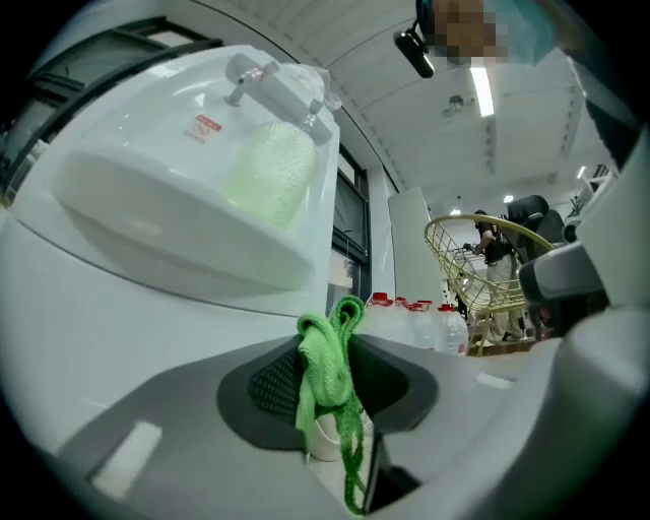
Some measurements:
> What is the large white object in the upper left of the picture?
It is a white sink.
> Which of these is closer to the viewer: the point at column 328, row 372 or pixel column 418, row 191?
The closer one is the point at column 328, row 372.
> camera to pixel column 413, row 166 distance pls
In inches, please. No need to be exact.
Depth: 87 inches.
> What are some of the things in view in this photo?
In view are a white sink with a faucet, a green braided cord, red-capped bottles, a yellow wire basket and ceiling lights.
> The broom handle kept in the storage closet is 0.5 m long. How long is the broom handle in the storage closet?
The broom handle is 0.5 m long.
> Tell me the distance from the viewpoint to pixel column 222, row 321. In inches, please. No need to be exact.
Its depth is about 3 inches.
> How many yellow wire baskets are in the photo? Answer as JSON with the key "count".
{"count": 1}
